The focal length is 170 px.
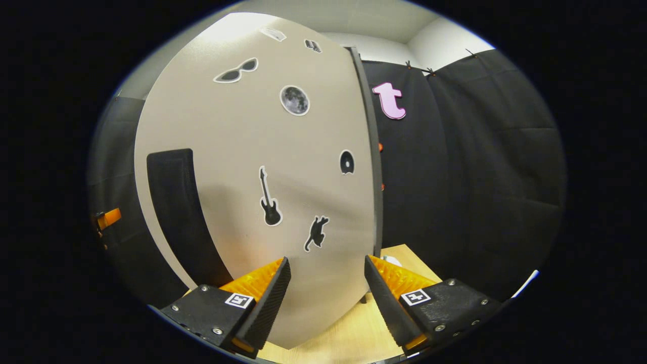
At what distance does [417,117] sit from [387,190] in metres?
0.59

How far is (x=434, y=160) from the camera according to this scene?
0.87m

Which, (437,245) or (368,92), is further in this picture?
(437,245)

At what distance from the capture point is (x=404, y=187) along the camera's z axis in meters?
0.90

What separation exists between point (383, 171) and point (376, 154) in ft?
1.94

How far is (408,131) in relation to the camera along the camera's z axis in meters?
0.85

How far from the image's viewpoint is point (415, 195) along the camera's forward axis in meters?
0.91

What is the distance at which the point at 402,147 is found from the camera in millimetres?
868

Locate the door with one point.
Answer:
[252,151]

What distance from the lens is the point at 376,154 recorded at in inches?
13.55

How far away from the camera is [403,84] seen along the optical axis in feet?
2.64

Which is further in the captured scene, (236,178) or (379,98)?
(379,98)

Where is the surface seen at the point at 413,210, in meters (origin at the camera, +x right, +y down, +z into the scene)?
(0.570, 0.177, 0.918)

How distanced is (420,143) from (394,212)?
52.7 centimetres

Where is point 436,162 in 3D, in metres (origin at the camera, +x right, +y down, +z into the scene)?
(0.729, -0.172, 0.866)

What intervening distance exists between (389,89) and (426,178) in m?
0.69

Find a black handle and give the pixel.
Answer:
(177, 212)

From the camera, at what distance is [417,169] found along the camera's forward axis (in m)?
0.88
